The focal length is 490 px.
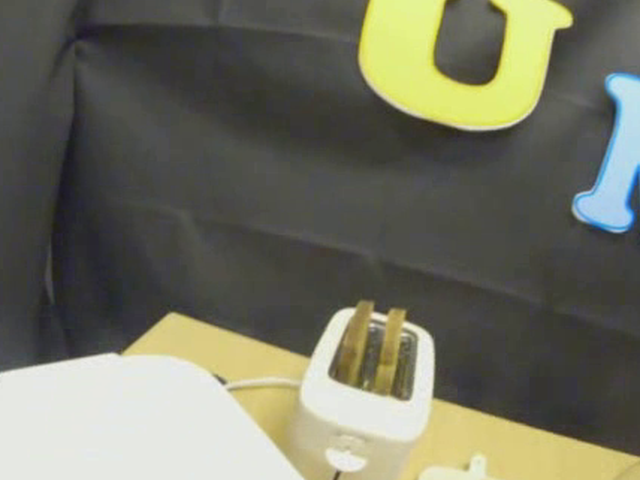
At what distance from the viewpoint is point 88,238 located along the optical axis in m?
0.888

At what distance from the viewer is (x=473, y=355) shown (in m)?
0.824

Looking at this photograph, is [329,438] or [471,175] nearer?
[329,438]

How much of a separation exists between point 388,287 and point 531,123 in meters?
0.407

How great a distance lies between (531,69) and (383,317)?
52.3cm

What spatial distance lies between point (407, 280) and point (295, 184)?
264 millimetres

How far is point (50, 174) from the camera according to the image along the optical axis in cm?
83.1

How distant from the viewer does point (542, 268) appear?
0.766m

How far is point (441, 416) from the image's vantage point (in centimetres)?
71.6

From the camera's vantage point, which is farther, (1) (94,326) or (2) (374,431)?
(1) (94,326)

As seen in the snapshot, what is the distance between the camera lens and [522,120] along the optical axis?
71.3cm

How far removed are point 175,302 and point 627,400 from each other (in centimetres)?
95.4

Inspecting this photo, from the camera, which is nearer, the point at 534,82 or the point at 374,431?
the point at 374,431

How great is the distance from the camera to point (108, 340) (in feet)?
3.108

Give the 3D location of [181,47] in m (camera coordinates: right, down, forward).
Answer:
(-0.224, -0.398, 0.761)

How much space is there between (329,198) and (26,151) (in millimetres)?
570

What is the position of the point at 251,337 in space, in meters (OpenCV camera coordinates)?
(-0.130, 0.211, 0.891)

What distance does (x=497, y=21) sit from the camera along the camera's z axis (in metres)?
0.681

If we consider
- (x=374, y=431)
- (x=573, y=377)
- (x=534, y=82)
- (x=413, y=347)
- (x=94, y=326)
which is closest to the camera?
(x=374, y=431)

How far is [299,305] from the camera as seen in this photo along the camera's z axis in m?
0.855

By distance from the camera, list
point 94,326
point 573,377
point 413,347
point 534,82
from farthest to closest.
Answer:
point 94,326 > point 573,377 > point 534,82 > point 413,347

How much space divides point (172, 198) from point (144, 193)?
0.194 feet

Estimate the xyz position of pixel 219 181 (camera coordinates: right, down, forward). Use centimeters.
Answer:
(-17.2, -11.9, 81.8)
